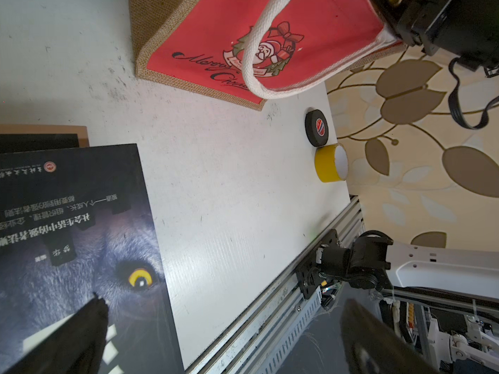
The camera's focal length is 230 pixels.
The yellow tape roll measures 8.7cm across.
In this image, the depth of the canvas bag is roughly 22.2cm.
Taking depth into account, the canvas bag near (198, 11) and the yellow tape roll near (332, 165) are 45.9cm apart.
